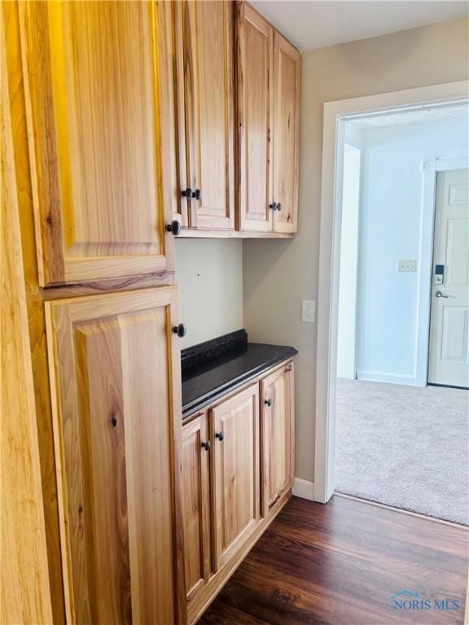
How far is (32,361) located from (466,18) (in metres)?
2.34

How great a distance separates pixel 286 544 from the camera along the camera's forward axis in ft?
7.47

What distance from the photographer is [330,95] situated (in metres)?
2.40

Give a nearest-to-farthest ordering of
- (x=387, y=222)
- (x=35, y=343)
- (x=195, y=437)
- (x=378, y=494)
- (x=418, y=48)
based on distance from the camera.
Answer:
(x=35, y=343) < (x=195, y=437) < (x=418, y=48) < (x=378, y=494) < (x=387, y=222)

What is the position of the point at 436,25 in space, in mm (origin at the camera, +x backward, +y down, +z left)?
(-2139, -1332, -935)

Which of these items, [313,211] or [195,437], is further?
[313,211]

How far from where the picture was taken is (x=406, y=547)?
2252mm

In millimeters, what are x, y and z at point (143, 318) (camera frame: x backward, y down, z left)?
(-1180, 16, 232)

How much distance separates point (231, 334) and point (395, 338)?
104 inches

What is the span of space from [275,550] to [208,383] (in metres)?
0.98

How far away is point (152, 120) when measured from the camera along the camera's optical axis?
1.18 metres

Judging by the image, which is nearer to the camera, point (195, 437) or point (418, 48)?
point (195, 437)

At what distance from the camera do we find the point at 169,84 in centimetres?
145

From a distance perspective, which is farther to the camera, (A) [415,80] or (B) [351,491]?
(B) [351,491]

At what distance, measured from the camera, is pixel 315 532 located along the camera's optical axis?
2371 mm

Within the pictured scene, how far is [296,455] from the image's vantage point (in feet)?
8.85

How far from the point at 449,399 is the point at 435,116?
2586 millimetres

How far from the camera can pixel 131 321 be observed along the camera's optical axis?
1.14 m

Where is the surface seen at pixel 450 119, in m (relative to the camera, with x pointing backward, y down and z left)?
(-4.25, -1.78, -1.99)

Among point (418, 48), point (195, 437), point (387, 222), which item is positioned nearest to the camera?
point (195, 437)

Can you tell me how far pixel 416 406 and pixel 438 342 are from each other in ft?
2.74

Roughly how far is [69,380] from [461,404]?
400 centimetres

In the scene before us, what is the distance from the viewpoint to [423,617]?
1834mm
